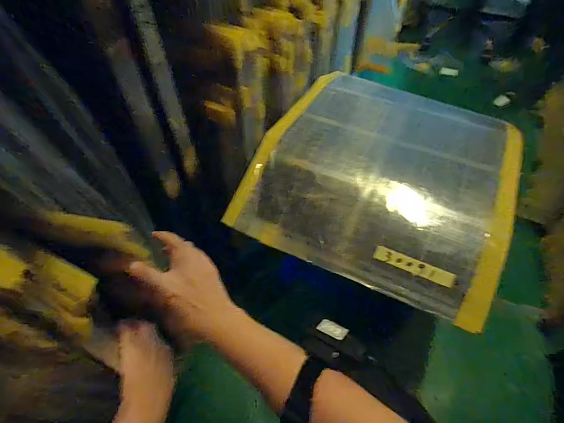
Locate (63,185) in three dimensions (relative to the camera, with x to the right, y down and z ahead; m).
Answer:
(-0.238, -0.028, 0.340)

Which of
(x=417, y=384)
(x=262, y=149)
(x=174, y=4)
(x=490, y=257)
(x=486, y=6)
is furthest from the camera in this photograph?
(x=486, y=6)

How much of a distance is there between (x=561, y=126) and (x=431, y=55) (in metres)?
0.982

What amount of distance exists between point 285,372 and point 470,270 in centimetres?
30.4

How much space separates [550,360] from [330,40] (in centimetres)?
90.4

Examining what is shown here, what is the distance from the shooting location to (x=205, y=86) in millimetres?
463

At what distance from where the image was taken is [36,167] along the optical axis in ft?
1.008

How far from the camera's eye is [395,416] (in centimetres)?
27.6

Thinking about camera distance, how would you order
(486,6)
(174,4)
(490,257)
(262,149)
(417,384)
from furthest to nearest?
(486,6) → (417,384) → (262,149) → (490,257) → (174,4)

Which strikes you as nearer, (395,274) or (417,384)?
(395,274)

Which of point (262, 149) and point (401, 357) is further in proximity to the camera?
point (401, 357)

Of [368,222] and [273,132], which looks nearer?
[368,222]

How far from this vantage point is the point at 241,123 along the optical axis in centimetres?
53.0

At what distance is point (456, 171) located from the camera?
0.513 m

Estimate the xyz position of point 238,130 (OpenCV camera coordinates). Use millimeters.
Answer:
(-75, -139, 536)

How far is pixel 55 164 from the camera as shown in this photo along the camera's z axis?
32.4 cm

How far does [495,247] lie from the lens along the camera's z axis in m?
0.441

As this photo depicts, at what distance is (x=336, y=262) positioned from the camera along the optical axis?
19.62 inches

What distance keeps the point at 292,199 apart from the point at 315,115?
19.4 cm

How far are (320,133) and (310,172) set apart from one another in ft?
0.292

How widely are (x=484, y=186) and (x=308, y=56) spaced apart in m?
0.421

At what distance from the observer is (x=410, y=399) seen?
66.1cm

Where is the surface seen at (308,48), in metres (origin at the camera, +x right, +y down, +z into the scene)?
(0.054, -0.336, 0.647)
